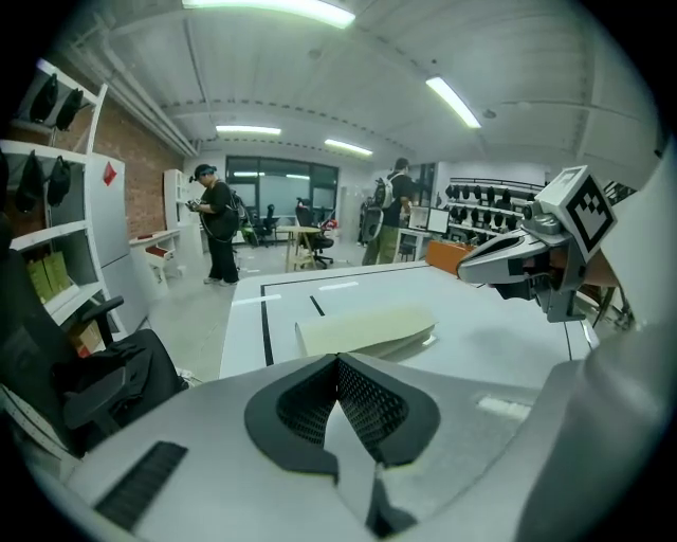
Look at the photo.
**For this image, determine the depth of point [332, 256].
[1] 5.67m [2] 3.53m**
[2] 3.53m

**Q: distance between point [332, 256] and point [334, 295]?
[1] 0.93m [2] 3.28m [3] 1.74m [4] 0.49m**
[2] 3.28m

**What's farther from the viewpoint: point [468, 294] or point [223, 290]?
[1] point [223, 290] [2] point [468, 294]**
[1] point [223, 290]

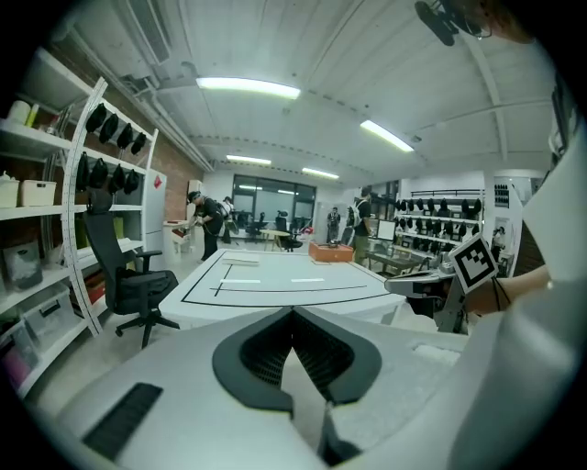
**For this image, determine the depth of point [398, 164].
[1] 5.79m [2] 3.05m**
[2] 3.05m

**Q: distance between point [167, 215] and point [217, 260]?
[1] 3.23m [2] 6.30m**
[1] 3.23m

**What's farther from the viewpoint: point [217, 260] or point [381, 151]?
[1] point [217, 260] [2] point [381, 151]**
[2] point [381, 151]

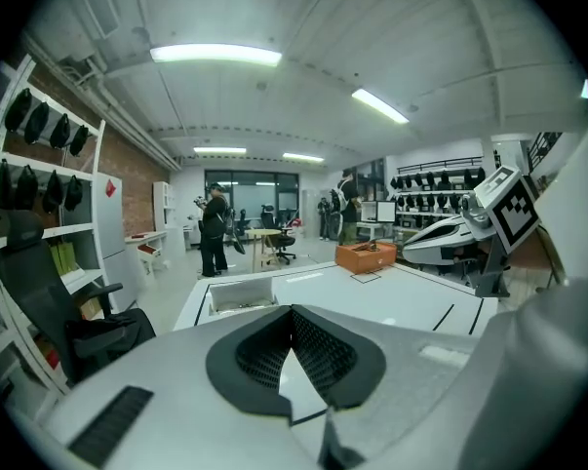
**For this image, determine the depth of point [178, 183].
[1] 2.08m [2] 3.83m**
[2] 3.83m

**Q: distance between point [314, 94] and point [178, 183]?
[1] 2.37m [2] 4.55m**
[2] 4.55m

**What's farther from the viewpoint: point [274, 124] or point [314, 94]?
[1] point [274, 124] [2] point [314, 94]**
[1] point [274, 124]

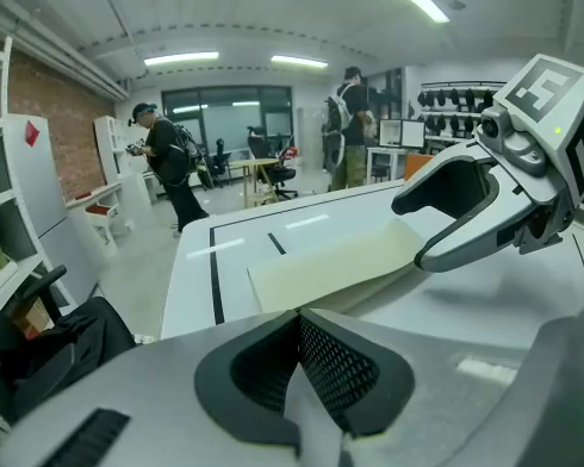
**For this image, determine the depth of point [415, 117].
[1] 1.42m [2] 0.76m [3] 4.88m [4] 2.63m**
[4] 2.63m

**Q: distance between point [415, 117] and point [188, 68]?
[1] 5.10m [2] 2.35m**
[1] 5.10m

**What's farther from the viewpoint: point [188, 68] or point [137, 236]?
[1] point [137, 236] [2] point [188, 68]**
[2] point [188, 68]

